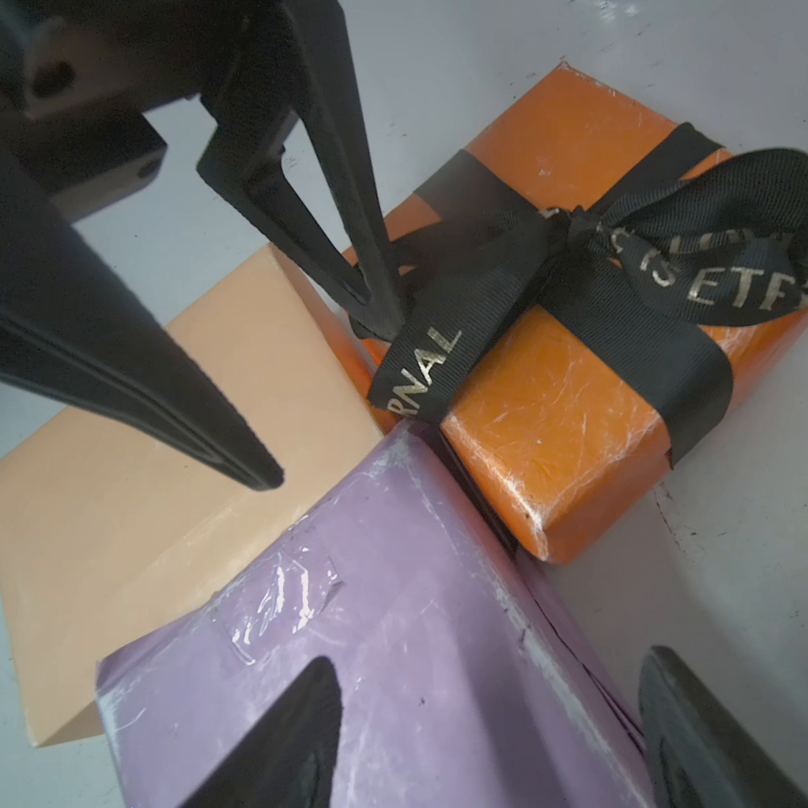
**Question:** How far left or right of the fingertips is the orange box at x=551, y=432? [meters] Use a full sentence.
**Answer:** The arm's lateral step to align the jaws with the orange box at x=551, y=432 is 0.032 m right.

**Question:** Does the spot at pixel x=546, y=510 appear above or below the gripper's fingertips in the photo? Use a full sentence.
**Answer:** In the photo, the spot at pixel x=546, y=510 is above the gripper's fingertips.

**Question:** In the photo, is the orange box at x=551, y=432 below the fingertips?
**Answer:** No.

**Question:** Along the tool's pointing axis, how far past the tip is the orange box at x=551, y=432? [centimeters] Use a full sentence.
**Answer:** The along-axis distance from the fingertips to the orange box at x=551, y=432 works out to 6.6 cm.

